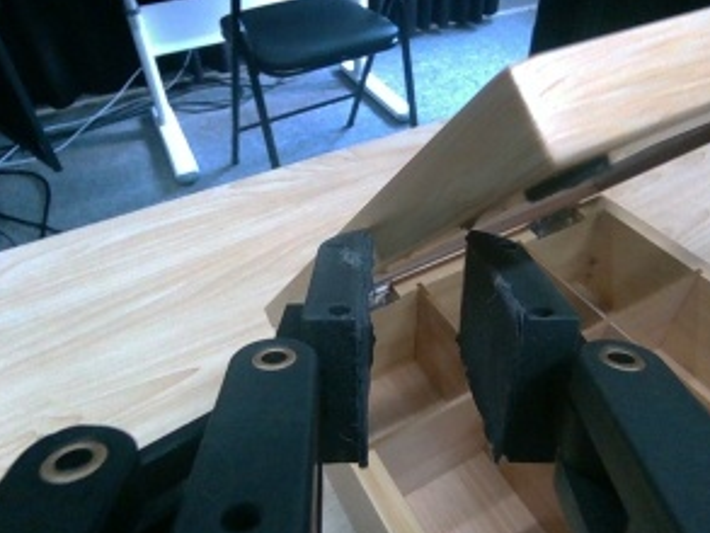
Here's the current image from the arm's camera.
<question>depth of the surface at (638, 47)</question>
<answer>75 mm</answer>
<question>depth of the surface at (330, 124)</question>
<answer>1789 mm</answer>
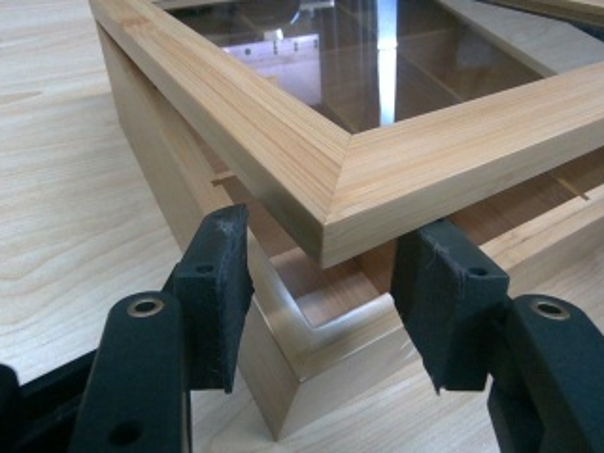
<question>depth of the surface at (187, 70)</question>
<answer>134 mm</answer>
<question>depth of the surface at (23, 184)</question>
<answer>236 mm</answer>
